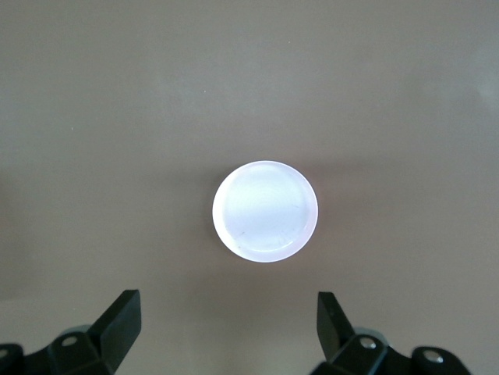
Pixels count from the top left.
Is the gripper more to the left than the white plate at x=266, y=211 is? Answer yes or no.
yes
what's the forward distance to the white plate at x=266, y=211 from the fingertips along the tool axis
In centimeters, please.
38 cm
